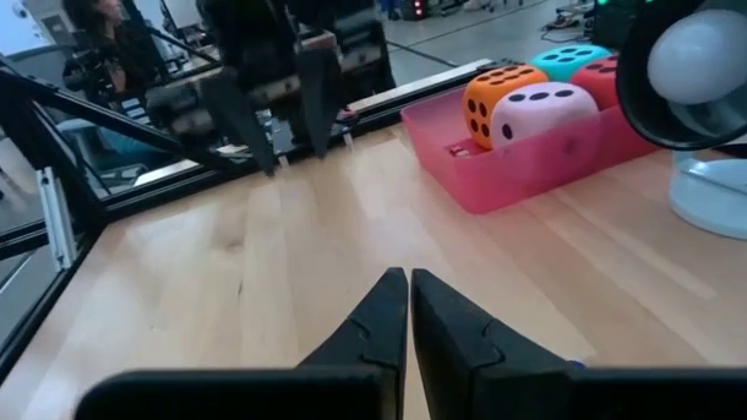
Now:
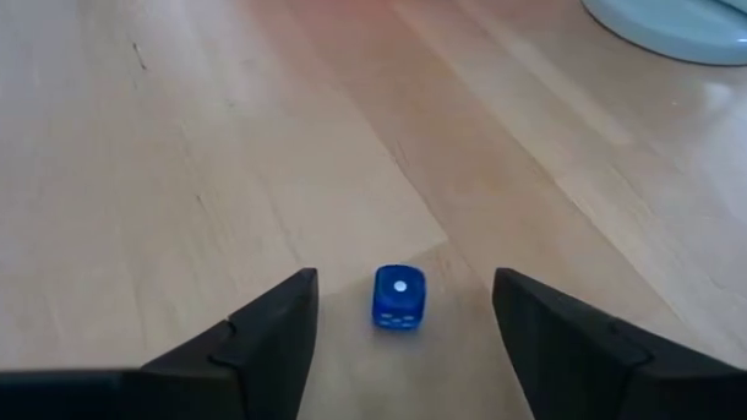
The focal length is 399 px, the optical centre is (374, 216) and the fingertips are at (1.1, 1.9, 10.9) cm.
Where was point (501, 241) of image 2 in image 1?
[632, 355]
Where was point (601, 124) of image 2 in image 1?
[690, 285]
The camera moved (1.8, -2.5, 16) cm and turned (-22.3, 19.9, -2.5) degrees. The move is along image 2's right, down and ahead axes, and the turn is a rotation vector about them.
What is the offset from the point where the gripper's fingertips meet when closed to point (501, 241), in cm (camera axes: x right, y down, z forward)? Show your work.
In image 1: (632, 355)
Lens distortion: small
With the camera's turn undone = (632, 355) rotated by (22.3, -19.9, 2.5) degrees = (455, 192)
Parallax in y = 192 - 241 = -49 px
Pixels from centre = 192 - 216 = -24 px
Depth = (focal length * move down - pixels from centre * move ahead) / parallax = (399 * (-2.5) - (-24) * 16) / (-49) = (-997.5 - (-384)) / (-49) = -613.5 / (-49) = 12.5 cm
Right of the camera = (x - centre x) * depth / focal length = (501 - 374) * 12.5 / 399 = 4.0 cm
Down from the camera = (y - centre y) * depth / focal length = (241 - 216) * 12.5 / 399 = 0.8 cm
From the fingertips = (right, down, depth) - fingertips = (4.0, 0.8, 12.5) - (1.1, 1.9, 10.9) = (2.9, -1.1, 1.6) cm
Would closing now pinch that exact spot? no
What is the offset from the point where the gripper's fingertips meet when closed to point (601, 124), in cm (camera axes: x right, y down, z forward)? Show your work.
In image 1: (690, 285)
Lens distortion: small
With the camera's turn undone = (690, 285) rotated by (22.3, -19.9, 2.5) degrees = (508, 137)
Parallax in x = 508 - 601 = -93 px
Pixels from centre = 508 - 374 = 134 px
Depth = (focal length * move right - pixels from centre * move ahead) / parallax = (399 * 1.8 - 134 * 16) / (-93) = (718.2 - 2144) / (-93) = -1425.8 / (-93) = 15.3 cm
Right of the camera = (x - centre x) * depth / focal length = (601 - 374) * 15.3 / 399 = 8.7 cm
Down from the camera = (y - centre y) * depth / focal length = (124 - 216) * 15.3 / 399 = -3.5 cm
From the fingertips = (right, down, depth) - fingertips = (8.7, -3.5, 15.3) - (1.1, 1.9, 10.9) = (7.6, -5.4, 4.4) cm
Would closing now pinch that exact spot? no
